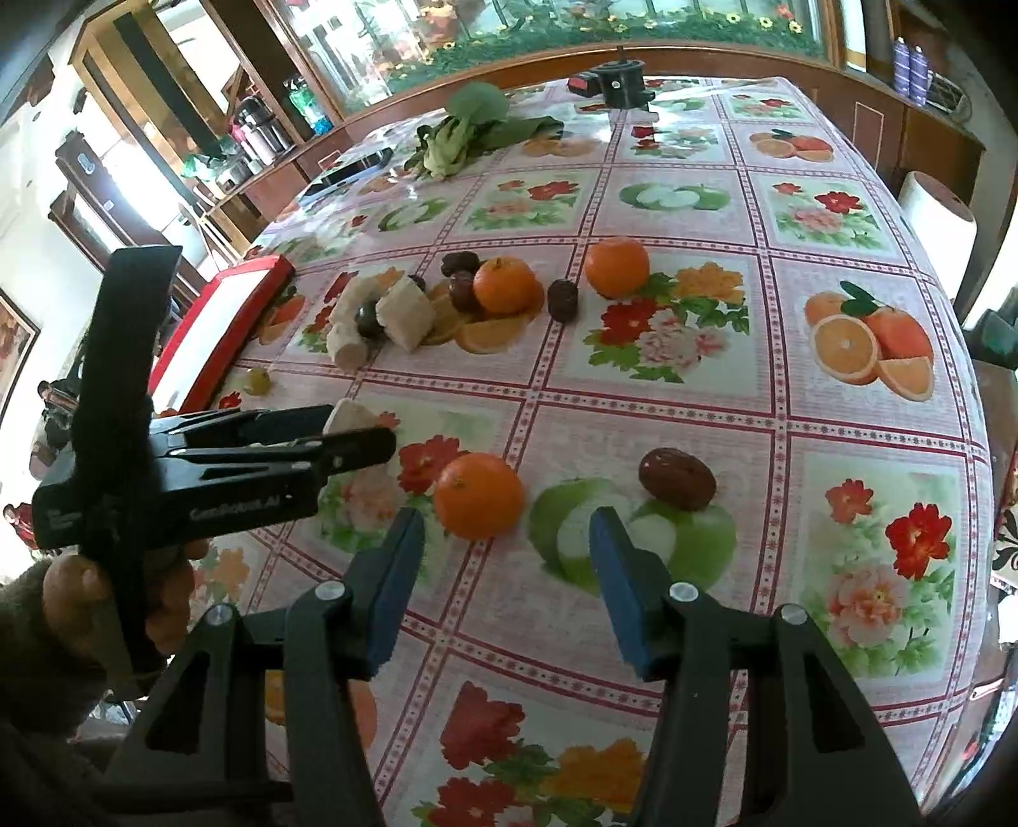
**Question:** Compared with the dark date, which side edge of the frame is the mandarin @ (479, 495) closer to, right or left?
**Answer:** left

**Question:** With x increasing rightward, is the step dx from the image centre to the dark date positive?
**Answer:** yes

